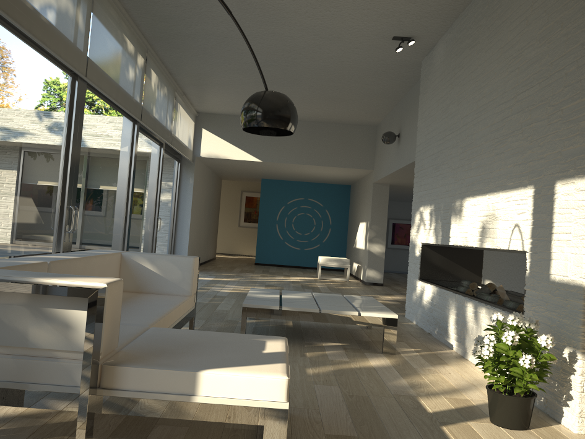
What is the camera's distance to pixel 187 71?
772cm

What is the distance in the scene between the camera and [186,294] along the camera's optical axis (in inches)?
156

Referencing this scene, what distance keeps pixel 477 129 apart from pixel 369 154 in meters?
6.08

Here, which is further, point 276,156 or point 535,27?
point 276,156

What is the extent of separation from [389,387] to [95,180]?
3.53m

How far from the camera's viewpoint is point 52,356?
78.3 inches

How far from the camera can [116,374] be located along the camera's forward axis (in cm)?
197

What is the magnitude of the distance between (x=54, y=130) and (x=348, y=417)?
10.4 feet

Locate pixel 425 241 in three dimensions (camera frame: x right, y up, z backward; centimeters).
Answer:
(140, -23, -582)

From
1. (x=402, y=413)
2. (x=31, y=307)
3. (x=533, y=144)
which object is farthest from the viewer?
(x=533, y=144)

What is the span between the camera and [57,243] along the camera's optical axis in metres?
4.56

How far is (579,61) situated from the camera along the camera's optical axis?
9.72 ft

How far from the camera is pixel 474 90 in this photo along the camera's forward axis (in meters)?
4.60

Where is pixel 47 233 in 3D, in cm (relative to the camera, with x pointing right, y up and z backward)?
(-196, -11, -437)

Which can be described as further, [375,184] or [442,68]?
[375,184]

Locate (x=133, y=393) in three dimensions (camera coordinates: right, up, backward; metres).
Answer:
(-0.57, -0.62, -1.97)

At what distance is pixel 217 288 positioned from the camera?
791cm

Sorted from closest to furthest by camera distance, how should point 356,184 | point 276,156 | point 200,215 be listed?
1. point 276,156
2. point 200,215
3. point 356,184

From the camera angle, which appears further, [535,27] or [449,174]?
[449,174]

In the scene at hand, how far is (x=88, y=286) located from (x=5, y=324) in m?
0.34

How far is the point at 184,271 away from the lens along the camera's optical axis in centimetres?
396

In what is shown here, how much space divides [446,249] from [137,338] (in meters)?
4.29

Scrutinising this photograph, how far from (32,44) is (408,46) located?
3.92 meters
